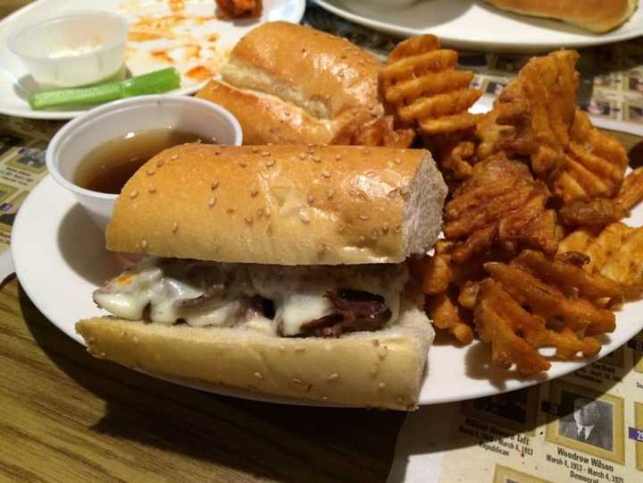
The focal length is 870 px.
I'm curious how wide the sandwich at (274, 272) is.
~8.9 centimetres
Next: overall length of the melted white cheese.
~11.3 centimetres
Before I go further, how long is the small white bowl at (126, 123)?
~8.4 centimetres
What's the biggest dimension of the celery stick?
~8.6 centimetres
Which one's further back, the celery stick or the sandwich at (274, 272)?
the celery stick
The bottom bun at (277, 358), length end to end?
~11.7 centimetres
